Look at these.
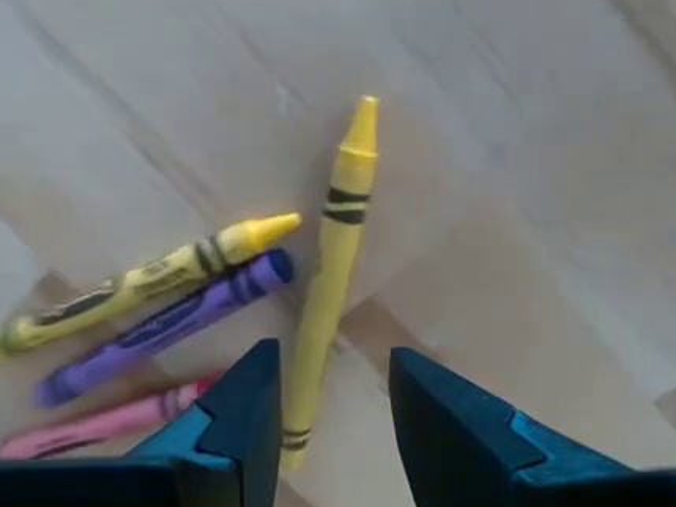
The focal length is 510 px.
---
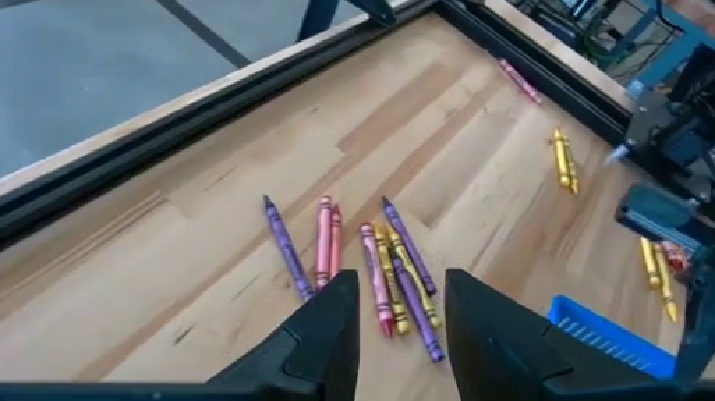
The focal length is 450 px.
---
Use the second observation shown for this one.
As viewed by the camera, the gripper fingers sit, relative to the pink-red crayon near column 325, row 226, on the right.
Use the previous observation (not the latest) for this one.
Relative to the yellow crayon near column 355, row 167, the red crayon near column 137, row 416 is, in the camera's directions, 5.3 cm left, 5.8 cm down and 3.2 cm forward.
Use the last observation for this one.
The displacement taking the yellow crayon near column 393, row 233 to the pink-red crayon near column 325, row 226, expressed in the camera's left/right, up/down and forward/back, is 5.3 cm left, 0.6 cm up and 2.3 cm back.
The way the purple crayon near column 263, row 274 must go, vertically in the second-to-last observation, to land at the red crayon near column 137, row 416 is down.
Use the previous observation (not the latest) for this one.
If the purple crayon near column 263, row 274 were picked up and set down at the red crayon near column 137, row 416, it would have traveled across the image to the left.
